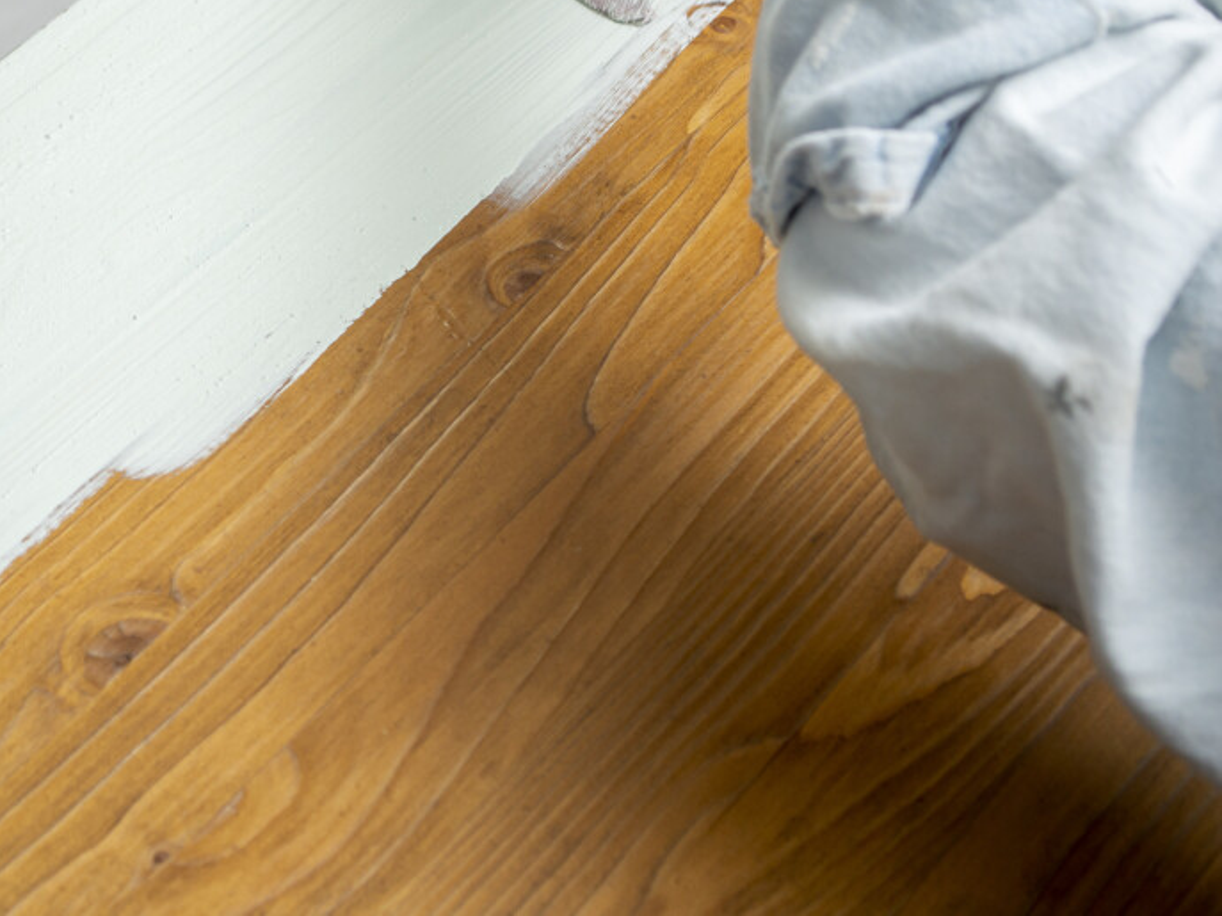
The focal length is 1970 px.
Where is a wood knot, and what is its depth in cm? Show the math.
Pixel: (111, 641)
Edge pixels: (61, 685), (164, 596)
Size in the image = √((164 − 61)² + (685 − 596)²) = 136 px
True size ≈ 4.2 cm
Depth = focal length × true size / size in the image = 1970 × 4.2 / 136 = 60.8 cm
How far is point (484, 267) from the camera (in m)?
0.669
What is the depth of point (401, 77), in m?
0.716
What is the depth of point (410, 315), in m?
0.661
